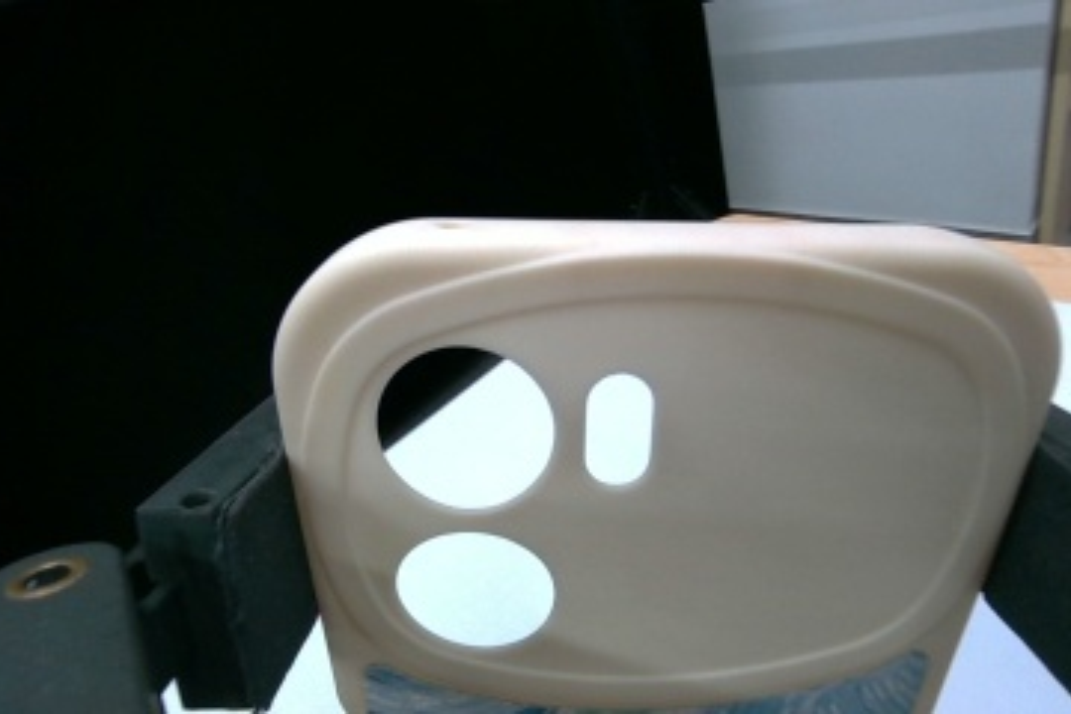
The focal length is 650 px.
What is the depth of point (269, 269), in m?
1.058
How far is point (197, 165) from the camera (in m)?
0.951
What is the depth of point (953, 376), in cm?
6.6
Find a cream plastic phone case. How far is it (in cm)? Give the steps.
Location: (766, 569)
Opposite edges: (293, 465), (1021, 465)
Apparent size = 1021 − 293 = 728 px
Real size ≈ 8.0 cm
Distance = focal length × real size / apparent size = 650 × 8.0 / 728 = 7.1 cm
